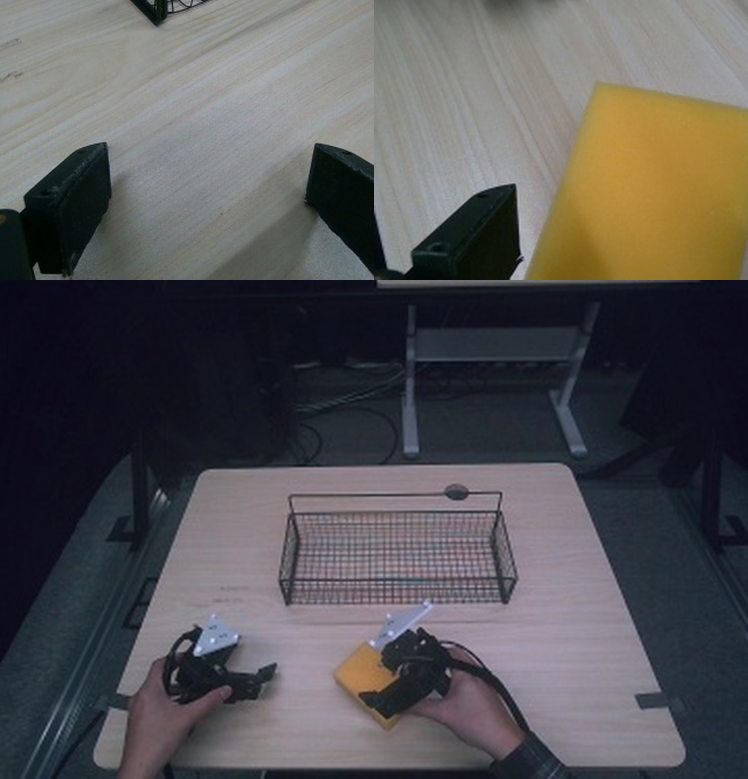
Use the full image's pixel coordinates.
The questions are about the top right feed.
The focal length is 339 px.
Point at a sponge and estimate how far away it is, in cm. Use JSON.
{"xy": [653, 232], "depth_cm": 11.9}
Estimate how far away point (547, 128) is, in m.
0.17
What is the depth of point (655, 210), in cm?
12.2
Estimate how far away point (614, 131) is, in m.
0.13
